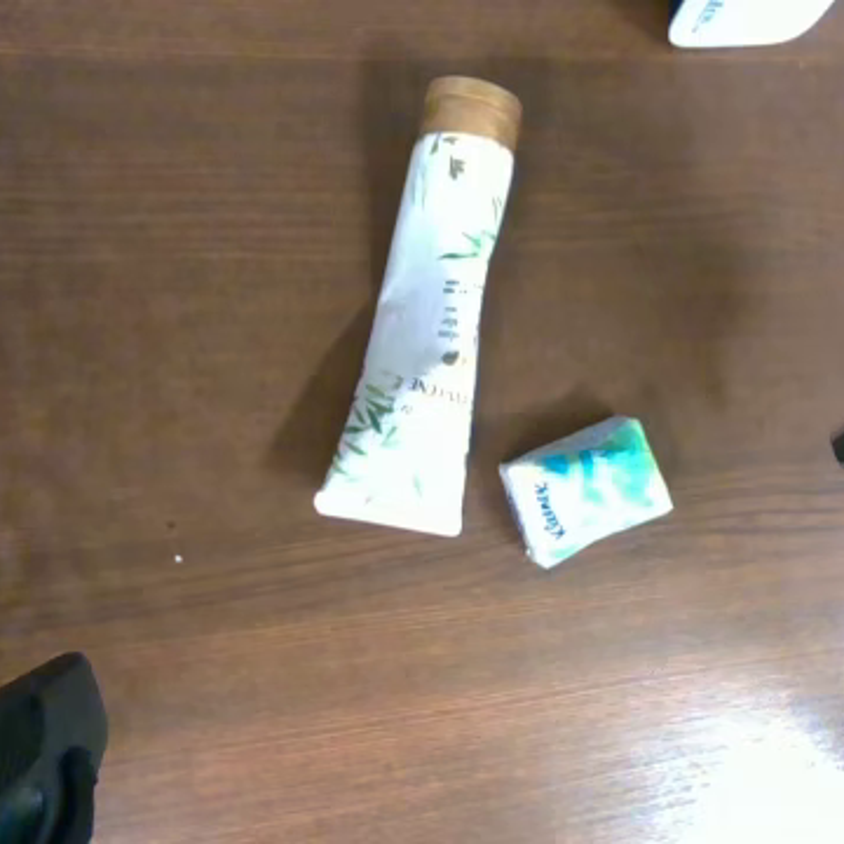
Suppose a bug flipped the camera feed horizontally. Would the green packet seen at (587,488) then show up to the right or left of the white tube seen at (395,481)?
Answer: Left.
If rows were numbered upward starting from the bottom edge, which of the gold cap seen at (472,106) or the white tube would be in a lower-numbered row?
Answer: The white tube.
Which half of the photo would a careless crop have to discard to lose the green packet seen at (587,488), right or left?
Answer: Right.
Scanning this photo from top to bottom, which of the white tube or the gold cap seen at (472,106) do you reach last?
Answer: The white tube.
